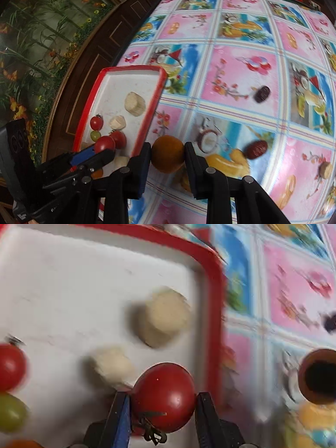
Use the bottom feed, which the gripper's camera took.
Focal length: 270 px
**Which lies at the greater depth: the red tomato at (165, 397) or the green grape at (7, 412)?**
The green grape, it's more distant.

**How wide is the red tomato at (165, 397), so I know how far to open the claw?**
1.1 inches, roughly.

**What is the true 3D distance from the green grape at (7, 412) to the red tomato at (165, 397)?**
About 4.0 inches.

